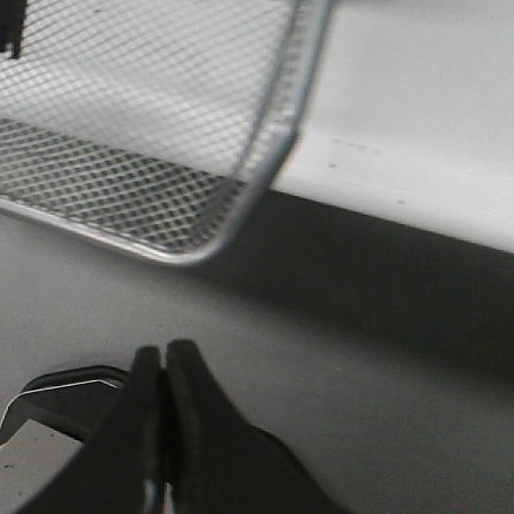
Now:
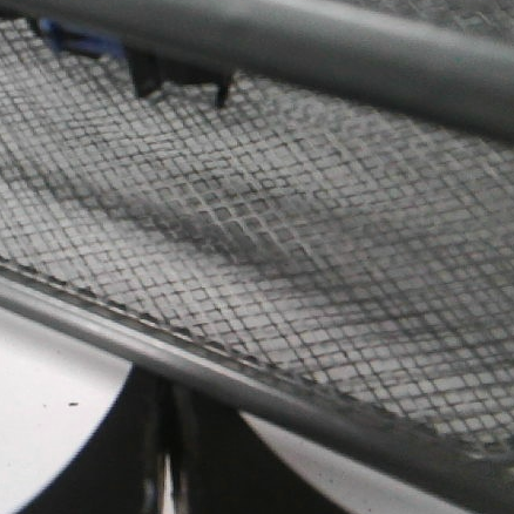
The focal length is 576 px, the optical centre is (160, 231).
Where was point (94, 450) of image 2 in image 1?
on the gripper
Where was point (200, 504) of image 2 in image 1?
on the gripper
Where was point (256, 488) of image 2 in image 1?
on the gripper
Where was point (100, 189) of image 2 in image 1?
out of view
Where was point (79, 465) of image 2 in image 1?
on the gripper
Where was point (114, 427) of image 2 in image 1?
on the gripper
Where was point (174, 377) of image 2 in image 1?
on the gripper
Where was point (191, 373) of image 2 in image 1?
on the gripper
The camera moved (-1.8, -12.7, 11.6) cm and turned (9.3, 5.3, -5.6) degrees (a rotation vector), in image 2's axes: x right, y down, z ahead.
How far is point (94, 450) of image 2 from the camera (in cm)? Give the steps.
In image 1: it moves with the camera, so can't triangulate
Depth by eye ~ 7.7 cm
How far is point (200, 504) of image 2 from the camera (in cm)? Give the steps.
In image 1: it moves with the camera, so can't triangulate
Depth by eye ~ 6.3 cm
